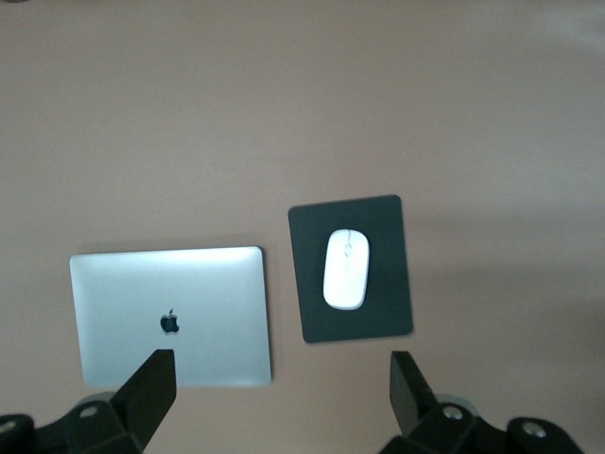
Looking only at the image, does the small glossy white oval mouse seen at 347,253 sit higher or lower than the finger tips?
In the image, the small glossy white oval mouse seen at 347,253 appears higher than the finger tips.

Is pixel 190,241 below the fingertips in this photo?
Nope.

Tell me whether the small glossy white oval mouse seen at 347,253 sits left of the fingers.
nope

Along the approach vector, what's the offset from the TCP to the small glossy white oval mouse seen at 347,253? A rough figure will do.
Roughly 36 centimeters ahead of the tips.

